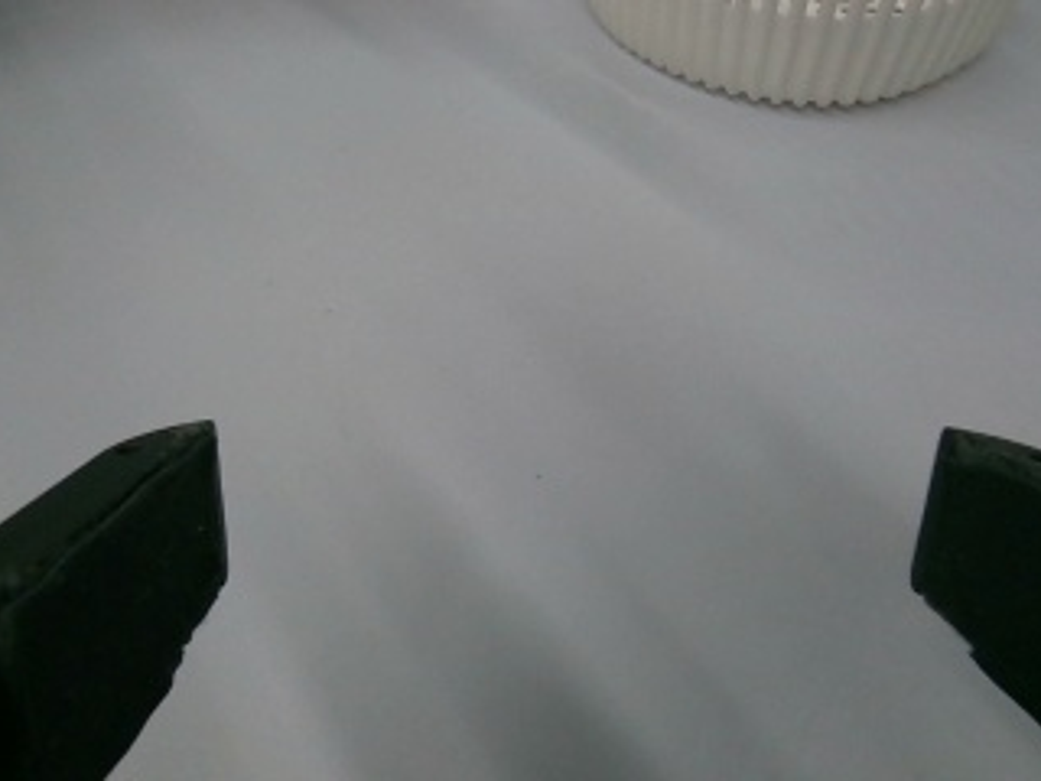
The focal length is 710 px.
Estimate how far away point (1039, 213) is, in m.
0.191
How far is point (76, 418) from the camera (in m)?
0.190
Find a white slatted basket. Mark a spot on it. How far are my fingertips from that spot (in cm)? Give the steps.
Where the fingertips would meet: at (551, 444), depth ≈ 11.2 cm
White slatted basket: at (824, 53), depth ≈ 20.8 cm
Ahead = object depth - fingertip depth = 20.8 - 11.2 = 9.6 cm
Right of the fingertips ≈ 8.9 cm
Down from the fingertips ≈ -10.9 cm
Distance = √(ahead² + right² + down²) = √(9.6² + 8.9² + (-10.9)²) = 17.0 cm
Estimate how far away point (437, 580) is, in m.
0.153
